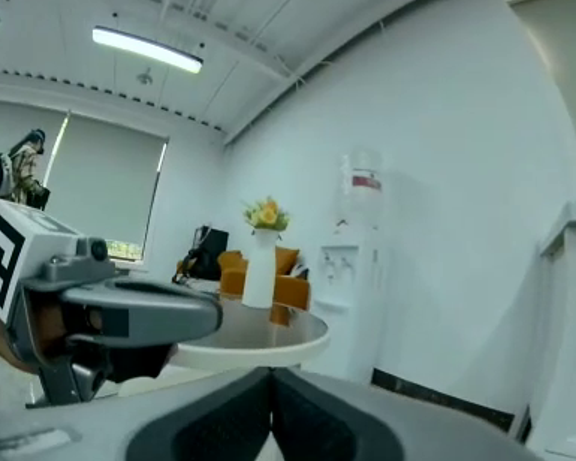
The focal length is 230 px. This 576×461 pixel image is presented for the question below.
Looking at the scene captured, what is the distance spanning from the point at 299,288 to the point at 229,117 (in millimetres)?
3290

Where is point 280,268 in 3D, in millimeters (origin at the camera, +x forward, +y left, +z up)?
(1817, 60, -311)

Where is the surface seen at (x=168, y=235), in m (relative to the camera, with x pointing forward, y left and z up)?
(3.447, 1.977, -0.061)

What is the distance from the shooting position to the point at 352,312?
3.355 feet

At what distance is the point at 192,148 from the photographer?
12.445ft

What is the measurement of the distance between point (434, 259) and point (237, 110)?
355.1 cm

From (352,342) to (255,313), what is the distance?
2.049 ft

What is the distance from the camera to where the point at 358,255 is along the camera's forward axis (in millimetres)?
1080

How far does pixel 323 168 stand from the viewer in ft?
6.340

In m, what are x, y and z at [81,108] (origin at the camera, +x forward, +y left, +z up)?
(2.653, 3.304, 2.096)

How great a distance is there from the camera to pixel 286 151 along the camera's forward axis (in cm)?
249.8

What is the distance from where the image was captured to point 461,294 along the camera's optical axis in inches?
35.71

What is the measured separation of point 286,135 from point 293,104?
0.449 m

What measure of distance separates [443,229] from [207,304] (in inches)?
49.40

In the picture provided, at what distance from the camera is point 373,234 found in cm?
113.8

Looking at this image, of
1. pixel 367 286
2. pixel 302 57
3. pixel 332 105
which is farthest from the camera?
pixel 302 57

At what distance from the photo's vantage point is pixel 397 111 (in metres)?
1.426

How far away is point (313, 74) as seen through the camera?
241.8cm

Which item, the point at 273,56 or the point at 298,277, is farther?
the point at 273,56

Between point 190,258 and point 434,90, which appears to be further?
point 190,258

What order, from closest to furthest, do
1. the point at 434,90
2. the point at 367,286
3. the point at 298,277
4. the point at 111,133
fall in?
1. the point at 367,286
2. the point at 434,90
3. the point at 298,277
4. the point at 111,133

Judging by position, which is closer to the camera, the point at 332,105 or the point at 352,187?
the point at 352,187

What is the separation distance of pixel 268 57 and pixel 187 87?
53.52 inches
